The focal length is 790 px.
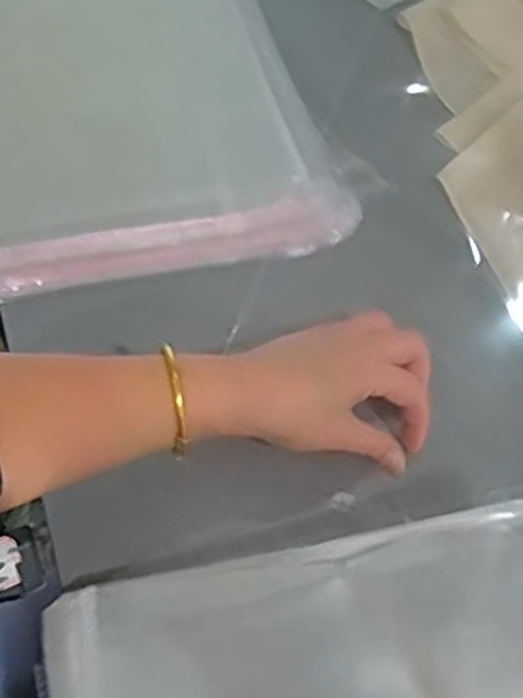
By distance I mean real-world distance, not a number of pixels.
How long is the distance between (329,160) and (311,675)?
0.384m

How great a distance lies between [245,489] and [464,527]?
13.8 centimetres

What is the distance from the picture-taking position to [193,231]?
0.585 m

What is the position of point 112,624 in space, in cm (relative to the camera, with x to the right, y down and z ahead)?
(-8.0, 14.7, 41.9)

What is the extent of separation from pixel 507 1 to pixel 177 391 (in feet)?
1.810

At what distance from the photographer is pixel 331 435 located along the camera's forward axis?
46.3cm

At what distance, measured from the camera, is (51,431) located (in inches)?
14.54

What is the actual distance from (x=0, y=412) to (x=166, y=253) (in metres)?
0.243

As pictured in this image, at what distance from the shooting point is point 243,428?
17.26 inches

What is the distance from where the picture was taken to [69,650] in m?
0.417

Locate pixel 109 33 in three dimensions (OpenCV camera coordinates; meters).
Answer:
(-0.133, -0.272, 0.680)

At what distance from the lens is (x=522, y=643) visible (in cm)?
38.9

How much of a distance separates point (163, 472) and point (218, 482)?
1.35 inches

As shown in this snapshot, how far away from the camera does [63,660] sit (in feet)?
1.362

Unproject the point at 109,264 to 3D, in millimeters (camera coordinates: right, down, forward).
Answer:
(-111, -61, 568)

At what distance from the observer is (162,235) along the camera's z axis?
58.2 centimetres

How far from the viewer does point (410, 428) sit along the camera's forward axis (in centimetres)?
49.1
